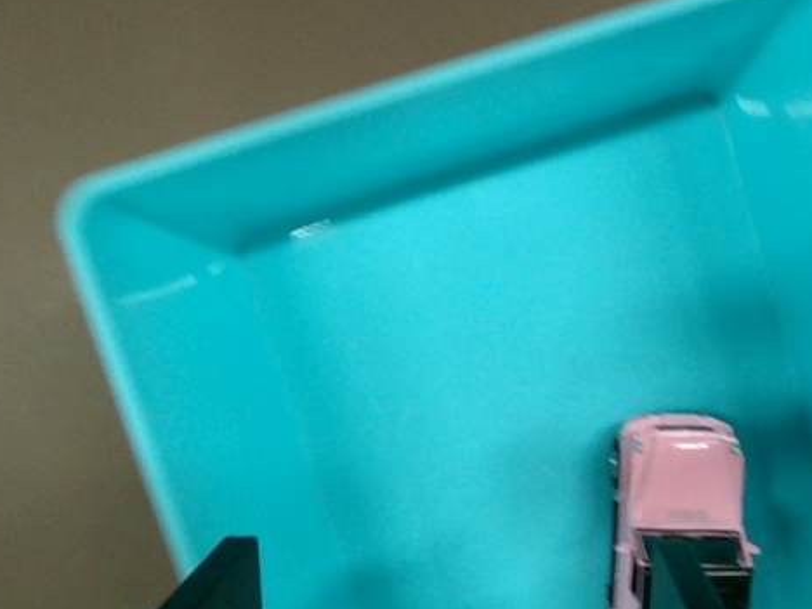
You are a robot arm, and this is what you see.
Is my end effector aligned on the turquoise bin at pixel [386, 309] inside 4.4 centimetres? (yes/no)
no
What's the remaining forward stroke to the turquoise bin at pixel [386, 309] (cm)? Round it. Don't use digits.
fourteen centimetres
